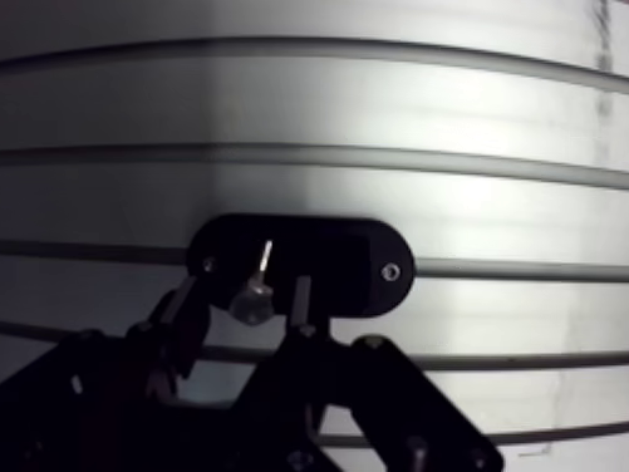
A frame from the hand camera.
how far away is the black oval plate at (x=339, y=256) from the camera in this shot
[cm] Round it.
21
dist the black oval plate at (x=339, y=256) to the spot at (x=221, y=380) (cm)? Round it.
9
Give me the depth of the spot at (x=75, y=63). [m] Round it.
0.21
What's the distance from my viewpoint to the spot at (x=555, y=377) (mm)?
231
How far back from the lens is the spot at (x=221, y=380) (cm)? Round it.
24
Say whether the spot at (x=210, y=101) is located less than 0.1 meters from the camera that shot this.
No.
